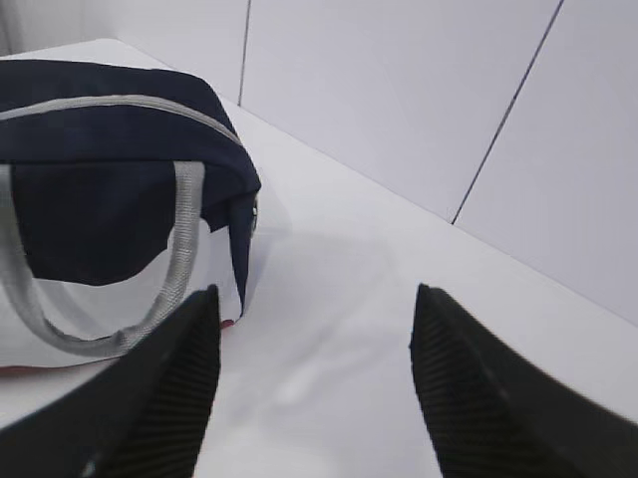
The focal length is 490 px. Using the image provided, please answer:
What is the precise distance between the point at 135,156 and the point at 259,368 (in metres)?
0.233

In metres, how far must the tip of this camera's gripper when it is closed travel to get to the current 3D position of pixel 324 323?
0.395

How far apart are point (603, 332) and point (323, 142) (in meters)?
0.456

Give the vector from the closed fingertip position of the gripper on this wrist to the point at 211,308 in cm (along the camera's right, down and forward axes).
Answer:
(-2.3, -0.6, -1.3)

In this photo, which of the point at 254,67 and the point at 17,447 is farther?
the point at 254,67

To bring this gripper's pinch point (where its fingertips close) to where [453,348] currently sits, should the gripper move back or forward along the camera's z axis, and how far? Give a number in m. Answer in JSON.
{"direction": "back", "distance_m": 0.028}

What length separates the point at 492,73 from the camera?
22.53 inches

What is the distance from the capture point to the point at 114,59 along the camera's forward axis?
0.889 m

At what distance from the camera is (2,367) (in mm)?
408

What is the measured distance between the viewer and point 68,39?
1057mm

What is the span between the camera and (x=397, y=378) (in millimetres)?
470

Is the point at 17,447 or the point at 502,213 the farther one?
the point at 502,213

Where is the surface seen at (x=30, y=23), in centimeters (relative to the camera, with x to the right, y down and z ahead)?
(-65.9, -44.7, 111.7)

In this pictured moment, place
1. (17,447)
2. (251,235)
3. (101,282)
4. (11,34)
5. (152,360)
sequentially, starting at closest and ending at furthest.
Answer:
(17,447) → (152,360) → (101,282) → (251,235) → (11,34)

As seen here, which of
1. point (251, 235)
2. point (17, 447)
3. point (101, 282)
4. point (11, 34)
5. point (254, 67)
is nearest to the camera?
point (17, 447)

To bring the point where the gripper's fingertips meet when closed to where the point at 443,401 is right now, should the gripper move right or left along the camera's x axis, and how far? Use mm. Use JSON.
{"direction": "right", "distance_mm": 26}

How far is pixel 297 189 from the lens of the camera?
2.259ft

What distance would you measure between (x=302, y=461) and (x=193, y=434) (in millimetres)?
332

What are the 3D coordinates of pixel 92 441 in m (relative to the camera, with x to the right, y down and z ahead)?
(-0.029, 0.028, 0.063)

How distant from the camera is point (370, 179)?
0.740m

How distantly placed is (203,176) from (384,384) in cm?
26.5

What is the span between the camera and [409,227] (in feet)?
2.176

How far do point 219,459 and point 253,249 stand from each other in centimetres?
24.6

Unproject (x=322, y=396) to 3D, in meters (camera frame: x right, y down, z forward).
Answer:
(0.001, 0.159, 0.441)

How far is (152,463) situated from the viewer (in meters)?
0.074

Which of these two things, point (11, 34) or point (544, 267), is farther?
point (11, 34)

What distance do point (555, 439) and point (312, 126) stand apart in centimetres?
73.1
